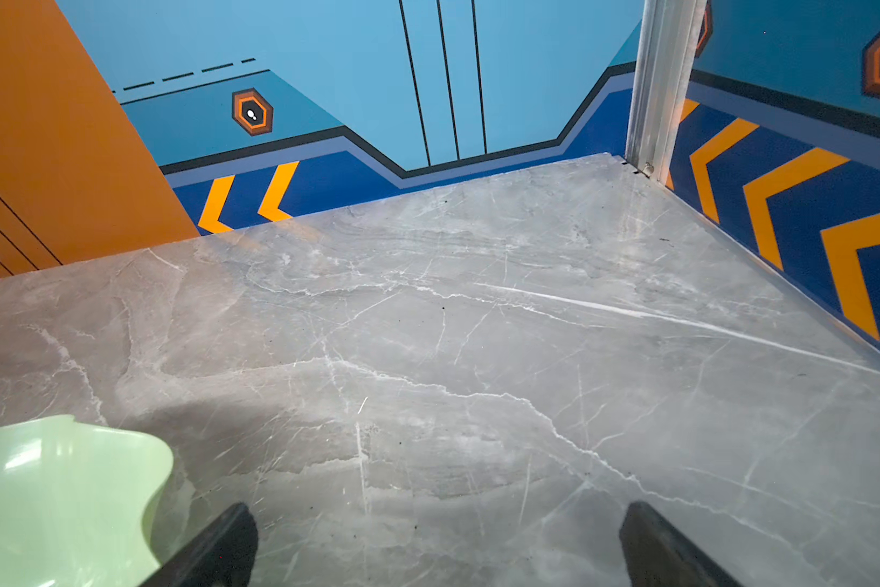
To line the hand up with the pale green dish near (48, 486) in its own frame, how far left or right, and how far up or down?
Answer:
7.3 in to the left, then 2.3 in down
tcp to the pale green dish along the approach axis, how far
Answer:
2.3 in
